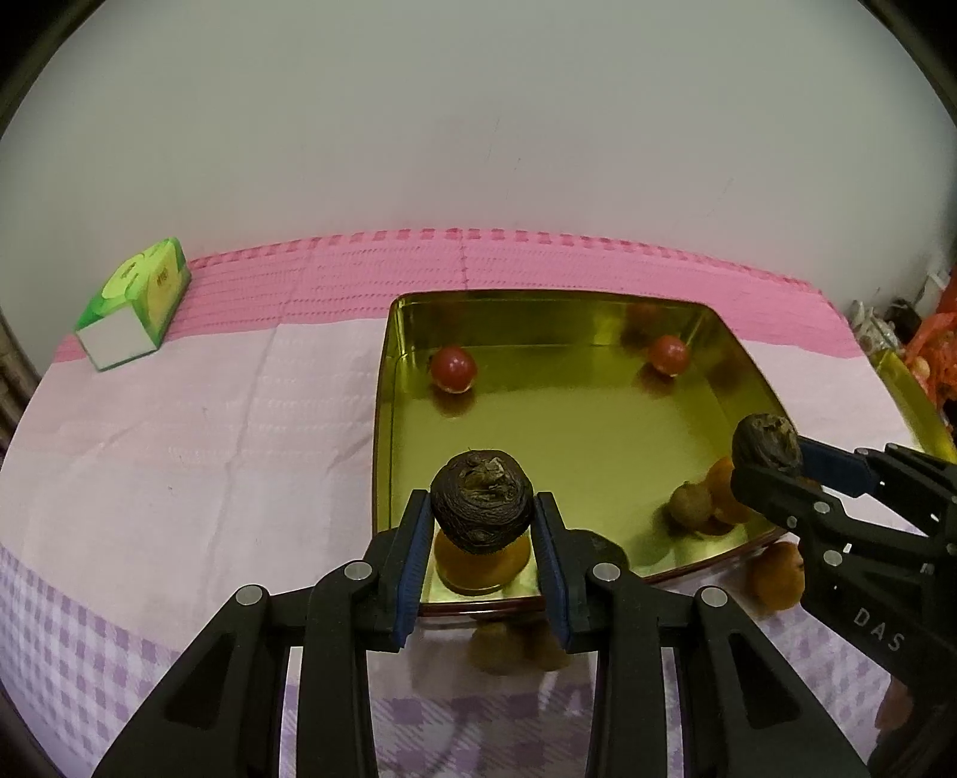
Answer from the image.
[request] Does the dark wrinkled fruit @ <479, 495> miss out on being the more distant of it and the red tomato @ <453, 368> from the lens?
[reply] Yes.
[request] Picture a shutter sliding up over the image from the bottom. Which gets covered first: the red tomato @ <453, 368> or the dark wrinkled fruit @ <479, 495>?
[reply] The dark wrinkled fruit.
